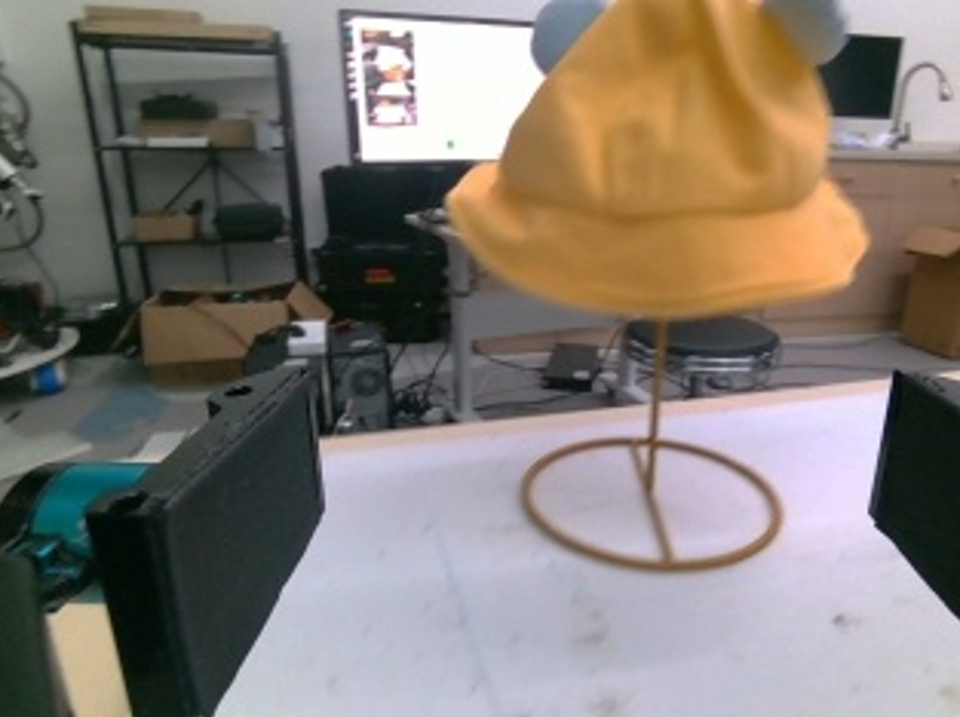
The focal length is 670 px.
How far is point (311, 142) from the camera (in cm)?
289.0
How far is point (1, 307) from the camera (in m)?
2.475
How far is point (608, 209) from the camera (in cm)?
29.2
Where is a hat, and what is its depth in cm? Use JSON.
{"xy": [654, 206], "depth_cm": 28.7}
